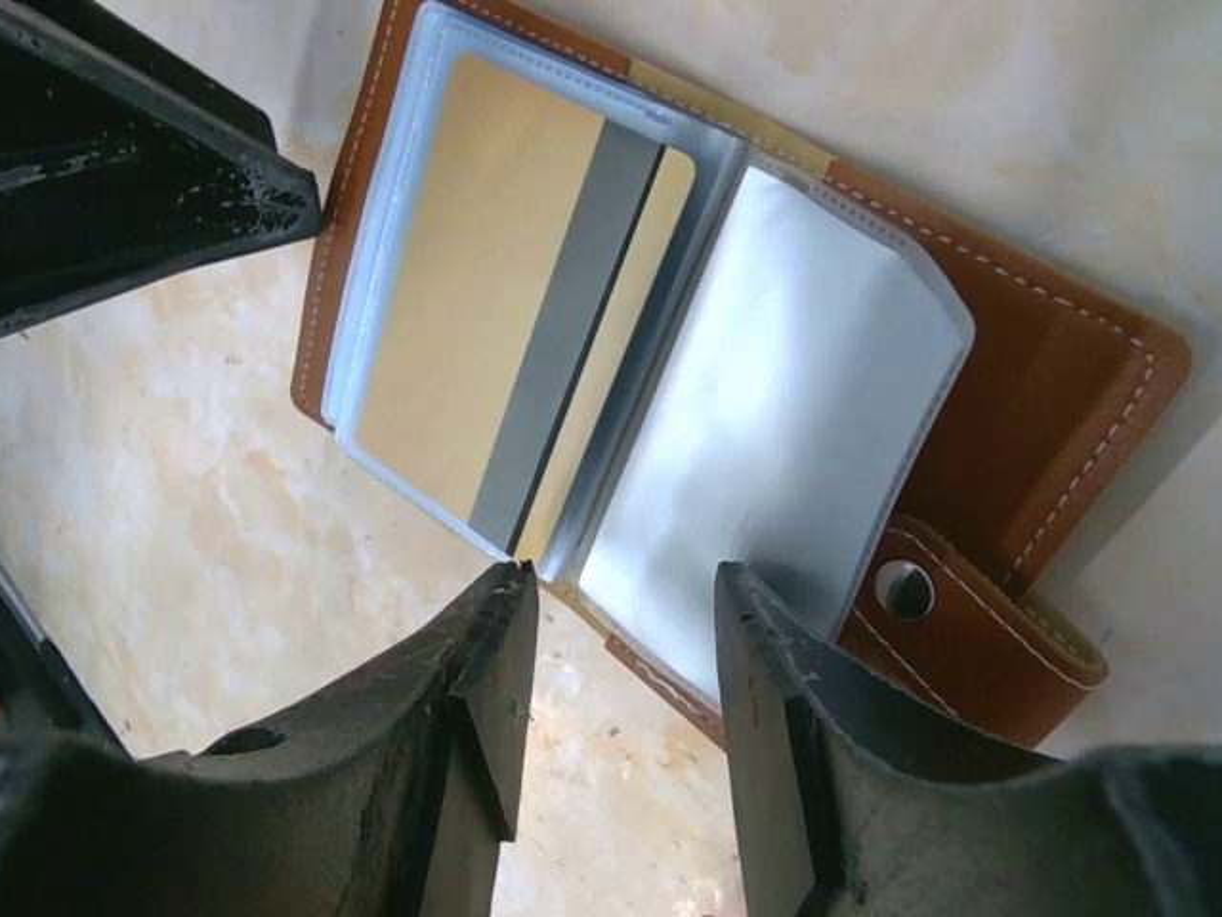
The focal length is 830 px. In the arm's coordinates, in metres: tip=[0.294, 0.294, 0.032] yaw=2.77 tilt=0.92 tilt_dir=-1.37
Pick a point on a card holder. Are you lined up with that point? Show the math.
Card holder: at (1072, 373)
Where the gripper would land, going straight down: (648, 567)
Offset right in the image ≈ 0.069 m
Offset up in the image ≈ 0.038 m
Image right, in the arm's axes = (cos(yaw), sin(yaw)) = (cos(2.77), sin(2.77)) = (-0.932, 0.363)
Image up, in the arm's axes = (-sin(yaw), cos(yaw)) = (-0.363, -0.932)
Move = offset right * image right + offset up * image up = 0.069 * (-0.932, 0.363) + 0.038 * (-0.363, -0.932) = (-0.078, -0.010) m
New position = tip + move = (0.294, 0.294) + (-0.078, -0.010) = (0.216, 0.284) m
Length of the move = sqrt((-0.078)^2 + (-0.010)^2) = 0.079 m
Lined up (within 0.02 m)? 0.079 >= 0.02, so no
